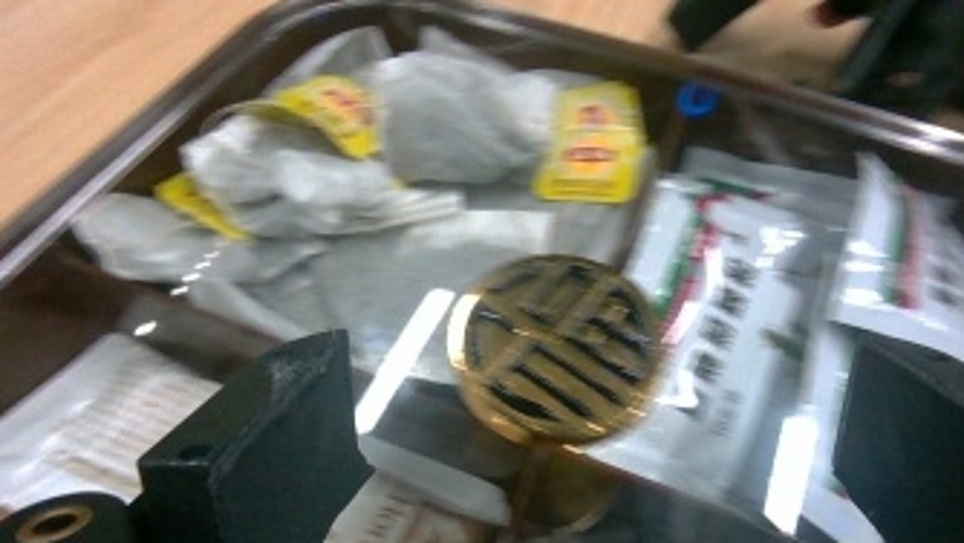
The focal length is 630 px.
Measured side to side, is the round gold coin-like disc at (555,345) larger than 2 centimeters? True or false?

True

